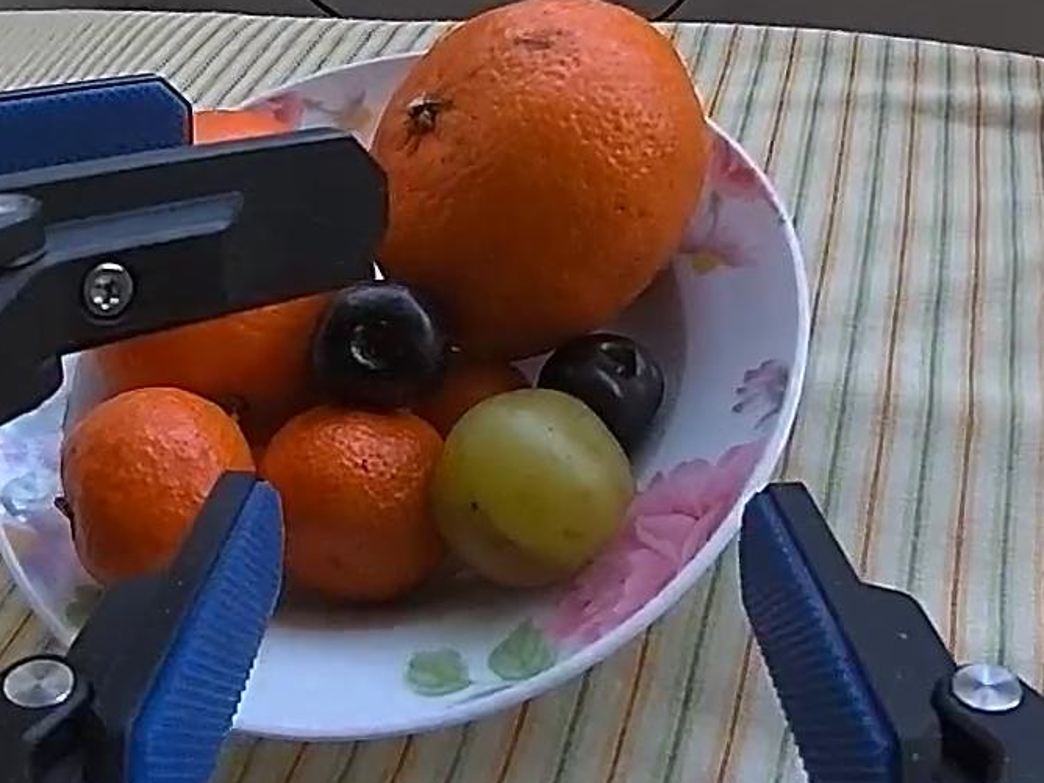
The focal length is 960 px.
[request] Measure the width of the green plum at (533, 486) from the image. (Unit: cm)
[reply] 3.1
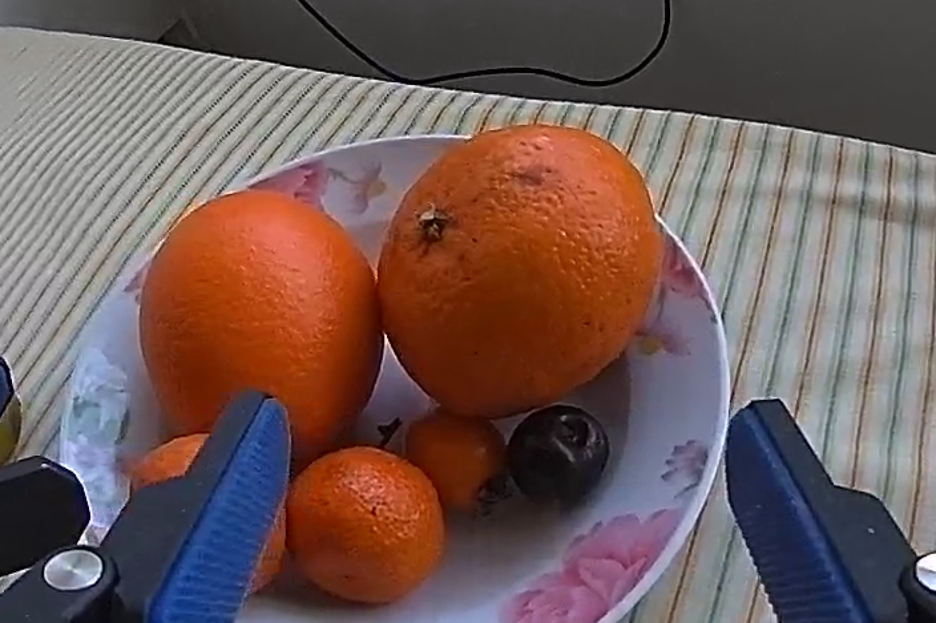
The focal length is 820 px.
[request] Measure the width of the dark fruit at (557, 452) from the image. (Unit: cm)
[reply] 2.4
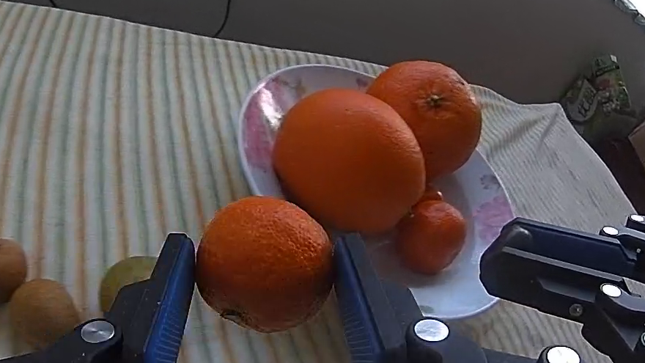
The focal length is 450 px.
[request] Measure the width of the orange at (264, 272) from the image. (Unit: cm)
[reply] 3.6
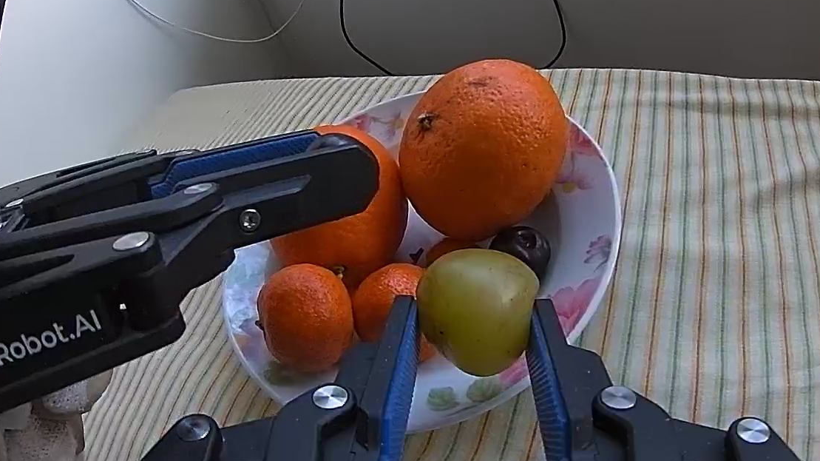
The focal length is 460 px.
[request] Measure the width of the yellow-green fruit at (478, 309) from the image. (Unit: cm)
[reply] 2.9
